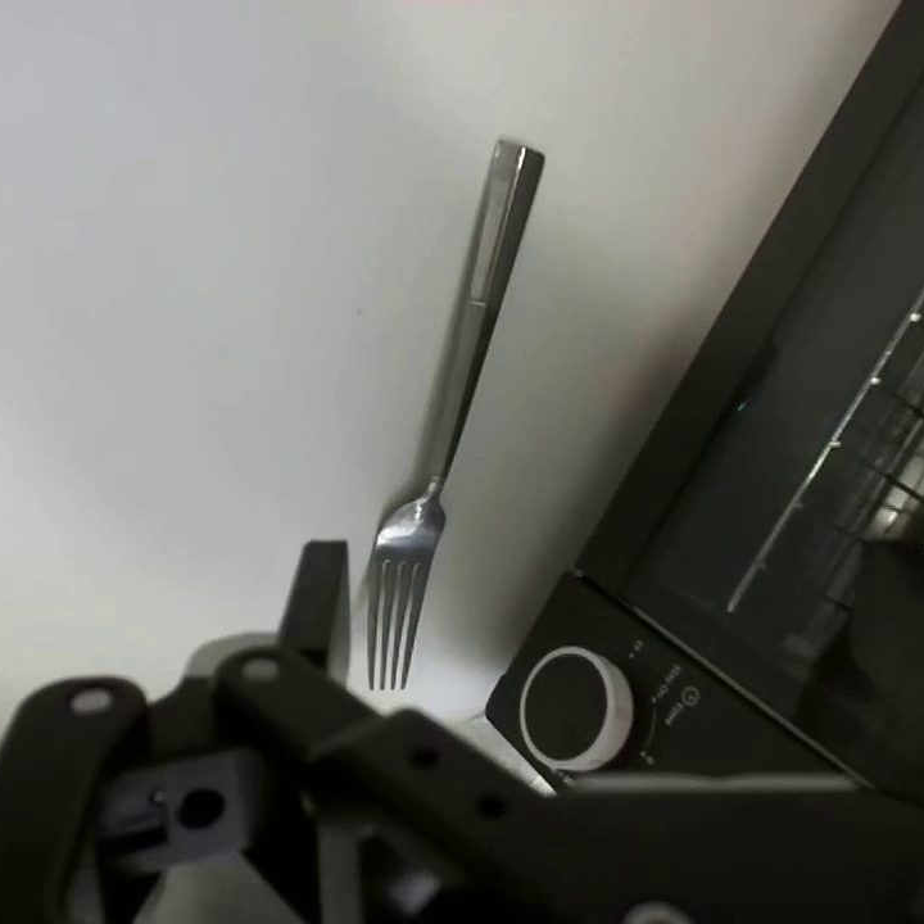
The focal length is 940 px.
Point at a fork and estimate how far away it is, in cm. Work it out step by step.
Position in the image: (462, 386)
Edge pixels: (371, 684), (513, 142)
Apparent size = sqrt((513 - 371)^2 + (684 - 142)^2) = 560 px
Actual size: about 21.5 cm
Depth = focal length * actual size / apparent size = 940 * 21.5 / 560 = 36.1 cm
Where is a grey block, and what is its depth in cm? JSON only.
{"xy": [231, 777], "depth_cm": 11.3}
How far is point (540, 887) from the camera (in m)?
0.072
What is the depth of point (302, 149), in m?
0.298
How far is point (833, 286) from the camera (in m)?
0.339
